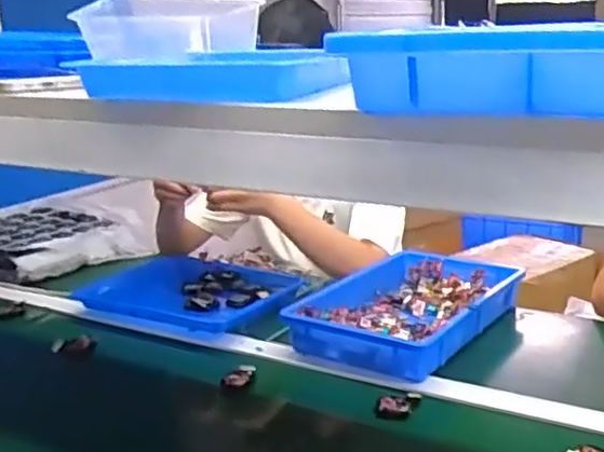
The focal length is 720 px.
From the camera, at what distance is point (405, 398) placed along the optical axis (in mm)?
867

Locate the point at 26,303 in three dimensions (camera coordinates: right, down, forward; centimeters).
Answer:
(-45.2, 13.2, 129.3)

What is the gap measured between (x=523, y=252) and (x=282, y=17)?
1.637 m

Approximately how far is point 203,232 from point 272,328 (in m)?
0.389

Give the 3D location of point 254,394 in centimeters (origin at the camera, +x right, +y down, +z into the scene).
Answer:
(-7.3, 29.5, 127.5)

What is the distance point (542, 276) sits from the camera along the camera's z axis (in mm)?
2426

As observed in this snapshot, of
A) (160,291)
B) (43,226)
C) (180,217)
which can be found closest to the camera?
(160,291)

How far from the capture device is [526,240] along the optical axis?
2.683m

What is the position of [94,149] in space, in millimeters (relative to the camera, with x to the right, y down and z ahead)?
(-148, -56, 557)

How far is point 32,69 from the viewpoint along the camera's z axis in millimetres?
779

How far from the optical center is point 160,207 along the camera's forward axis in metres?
1.328

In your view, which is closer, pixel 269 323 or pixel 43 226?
pixel 269 323

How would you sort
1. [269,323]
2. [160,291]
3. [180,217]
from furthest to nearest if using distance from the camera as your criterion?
[180,217], [160,291], [269,323]

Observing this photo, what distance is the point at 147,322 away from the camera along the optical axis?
3.844 ft

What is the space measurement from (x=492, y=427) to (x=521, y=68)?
22.35 inches

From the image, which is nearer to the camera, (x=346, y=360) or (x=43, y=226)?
(x=346, y=360)

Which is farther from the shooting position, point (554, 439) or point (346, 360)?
point (346, 360)

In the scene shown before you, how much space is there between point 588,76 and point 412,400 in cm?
60.2

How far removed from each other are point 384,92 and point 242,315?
29.87 inches

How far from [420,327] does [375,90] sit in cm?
71.3

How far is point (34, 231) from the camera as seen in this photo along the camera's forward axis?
149.8 cm

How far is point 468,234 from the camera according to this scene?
9.293 feet

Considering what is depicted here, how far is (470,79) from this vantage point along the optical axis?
359 millimetres
